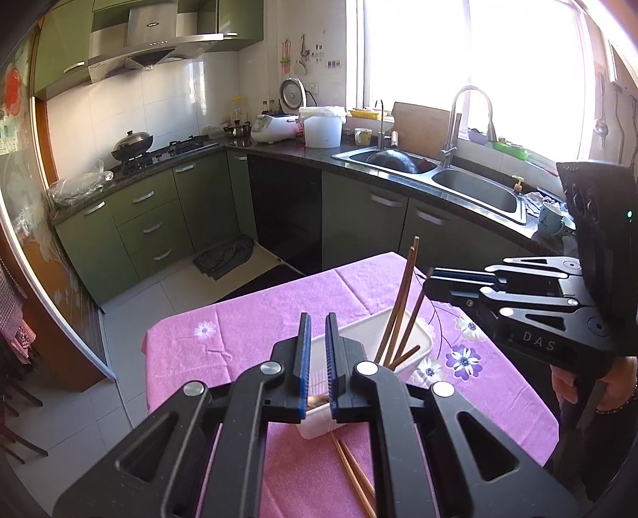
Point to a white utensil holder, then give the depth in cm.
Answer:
(376,327), 23.8 cm

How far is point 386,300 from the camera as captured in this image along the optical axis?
459 mm

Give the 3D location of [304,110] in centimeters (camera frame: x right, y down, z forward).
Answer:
(-6.3, -75.7, 107.3)

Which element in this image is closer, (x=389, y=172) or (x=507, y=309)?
(x=507, y=309)

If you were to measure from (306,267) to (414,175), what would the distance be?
0.828m

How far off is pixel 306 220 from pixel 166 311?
1042 millimetres

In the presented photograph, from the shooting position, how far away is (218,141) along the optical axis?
1570 mm

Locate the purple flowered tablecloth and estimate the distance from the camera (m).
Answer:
[239, 342], 0.384 m

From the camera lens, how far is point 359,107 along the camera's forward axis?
53.81 inches

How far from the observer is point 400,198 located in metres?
0.787

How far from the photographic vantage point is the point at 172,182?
1.304m

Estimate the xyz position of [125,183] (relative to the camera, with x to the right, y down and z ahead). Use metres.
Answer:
(-1.121, -0.453, 1.064)

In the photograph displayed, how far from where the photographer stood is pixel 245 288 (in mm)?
1505

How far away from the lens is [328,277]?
0.516 meters

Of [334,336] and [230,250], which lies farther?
[230,250]

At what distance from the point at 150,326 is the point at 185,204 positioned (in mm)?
829

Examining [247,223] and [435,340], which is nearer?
[435,340]

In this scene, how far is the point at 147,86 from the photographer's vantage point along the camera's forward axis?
1175 millimetres

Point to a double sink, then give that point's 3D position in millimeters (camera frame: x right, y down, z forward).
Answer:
(431, 175), at (444, -332, 838)

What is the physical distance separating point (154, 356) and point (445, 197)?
2.784 ft
